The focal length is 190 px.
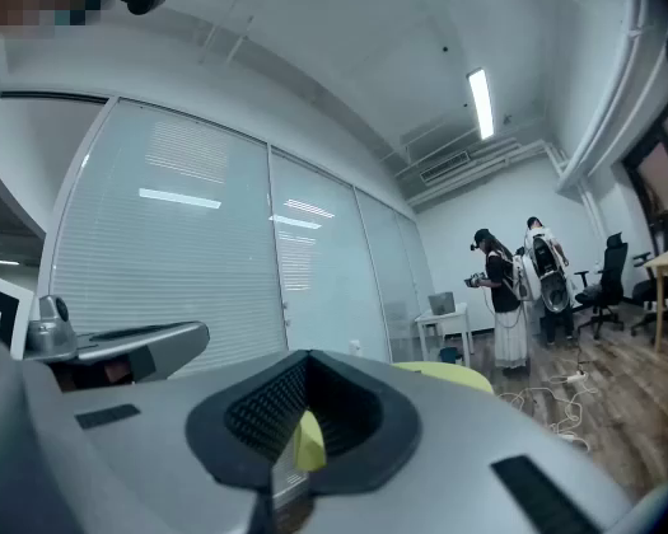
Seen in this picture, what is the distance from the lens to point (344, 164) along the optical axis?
195.7cm

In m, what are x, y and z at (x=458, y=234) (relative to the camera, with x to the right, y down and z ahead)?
(2.209, -0.543, 3.121)

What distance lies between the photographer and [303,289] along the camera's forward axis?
1124mm

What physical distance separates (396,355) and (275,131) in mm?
2255

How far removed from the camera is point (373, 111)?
201.7 centimetres

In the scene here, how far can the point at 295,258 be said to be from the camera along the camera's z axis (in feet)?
3.745

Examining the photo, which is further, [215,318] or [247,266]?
[247,266]

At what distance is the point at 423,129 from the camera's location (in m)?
2.362

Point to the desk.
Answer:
(453,374)

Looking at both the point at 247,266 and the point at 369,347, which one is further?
the point at 369,347

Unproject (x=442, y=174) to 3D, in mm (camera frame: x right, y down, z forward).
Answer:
(1827, -1488, 2825)

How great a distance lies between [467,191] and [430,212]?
30.70 inches

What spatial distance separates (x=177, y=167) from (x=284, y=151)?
0.816 meters

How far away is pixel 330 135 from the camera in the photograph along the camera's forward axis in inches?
76.35

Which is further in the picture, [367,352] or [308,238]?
[367,352]

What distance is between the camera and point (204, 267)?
0.730 metres

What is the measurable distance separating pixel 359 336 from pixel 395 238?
4.893 feet

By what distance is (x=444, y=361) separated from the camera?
6.510ft
